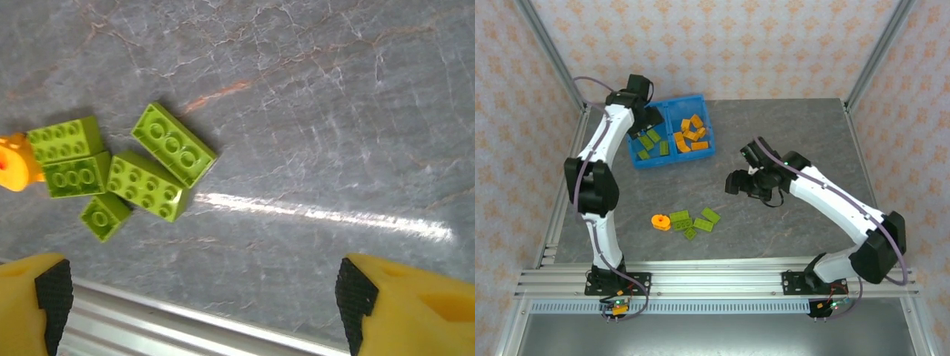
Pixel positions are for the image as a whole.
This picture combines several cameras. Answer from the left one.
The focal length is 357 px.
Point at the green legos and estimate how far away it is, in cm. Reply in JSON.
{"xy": [145, 184], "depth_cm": 27.1}
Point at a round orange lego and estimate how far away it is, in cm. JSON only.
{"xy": [5, 164], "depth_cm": 31.8}
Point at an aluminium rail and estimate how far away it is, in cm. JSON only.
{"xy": [181, 324], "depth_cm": 32.1}
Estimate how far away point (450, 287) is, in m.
0.071
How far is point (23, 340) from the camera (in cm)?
7.0
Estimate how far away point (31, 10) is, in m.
0.308
